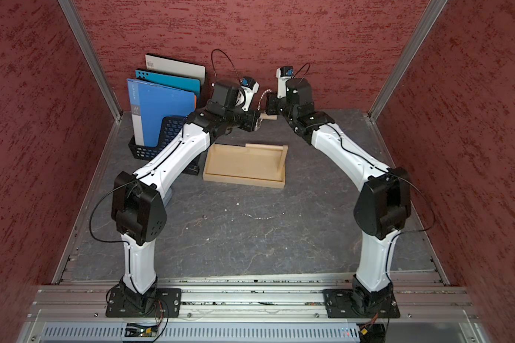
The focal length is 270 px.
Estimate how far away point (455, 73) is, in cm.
81.6
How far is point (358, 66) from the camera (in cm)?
107.8
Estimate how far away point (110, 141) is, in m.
1.195
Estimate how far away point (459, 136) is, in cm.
80.5
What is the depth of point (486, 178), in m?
0.713
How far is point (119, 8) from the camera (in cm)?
89.6
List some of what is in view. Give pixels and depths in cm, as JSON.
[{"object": "aluminium front rail", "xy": [215, 308], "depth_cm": 74.7}, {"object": "white grey folder", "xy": [154, 63], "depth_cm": 101.1}]
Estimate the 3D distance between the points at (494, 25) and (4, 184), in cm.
130.8
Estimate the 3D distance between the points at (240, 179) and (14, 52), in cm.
76.2
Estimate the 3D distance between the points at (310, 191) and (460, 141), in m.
0.475
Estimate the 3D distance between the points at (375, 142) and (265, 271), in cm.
73.7
